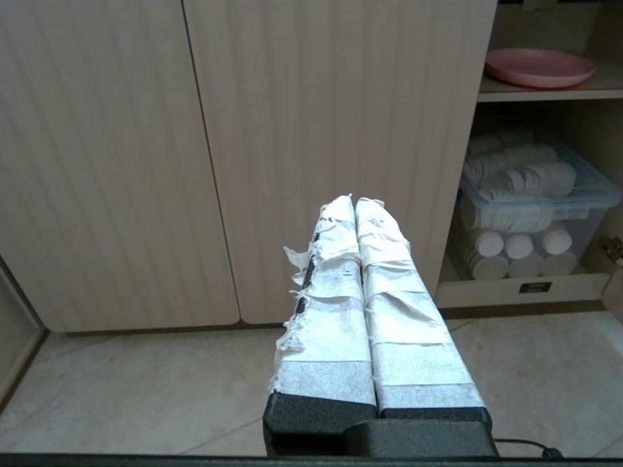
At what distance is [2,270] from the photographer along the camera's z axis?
855 mm

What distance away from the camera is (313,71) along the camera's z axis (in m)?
0.609

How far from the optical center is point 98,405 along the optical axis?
840 mm

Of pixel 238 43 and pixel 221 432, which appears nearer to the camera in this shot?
pixel 238 43

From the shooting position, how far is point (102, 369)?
2.965ft

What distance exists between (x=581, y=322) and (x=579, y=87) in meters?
0.532

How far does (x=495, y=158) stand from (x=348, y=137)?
20.14 inches

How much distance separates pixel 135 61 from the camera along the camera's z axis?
58.9 centimetres

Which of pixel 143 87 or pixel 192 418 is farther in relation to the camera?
pixel 192 418

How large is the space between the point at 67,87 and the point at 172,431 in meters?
0.615

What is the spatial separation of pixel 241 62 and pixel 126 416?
68.8 cm

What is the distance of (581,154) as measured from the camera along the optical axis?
39.29 inches

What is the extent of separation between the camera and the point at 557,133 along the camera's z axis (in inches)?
42.89

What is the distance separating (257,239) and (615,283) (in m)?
0.781

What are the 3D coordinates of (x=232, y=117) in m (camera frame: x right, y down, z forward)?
(-0.120, -0.176, 0.644)

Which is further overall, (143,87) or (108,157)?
(108,157)

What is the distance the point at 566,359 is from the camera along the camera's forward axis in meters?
0.889

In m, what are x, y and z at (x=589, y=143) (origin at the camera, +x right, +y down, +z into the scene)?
(0.646, -0.211, 0.971)

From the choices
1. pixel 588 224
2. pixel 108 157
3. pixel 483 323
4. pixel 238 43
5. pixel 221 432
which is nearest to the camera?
pixel 238 43

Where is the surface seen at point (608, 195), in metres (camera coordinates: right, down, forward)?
(0.598, -0.077, 0.839)

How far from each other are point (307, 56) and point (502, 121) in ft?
2.564

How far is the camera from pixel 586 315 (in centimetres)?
98.3

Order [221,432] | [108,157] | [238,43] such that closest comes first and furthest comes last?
[238,43] < [108,157] < [221,432]
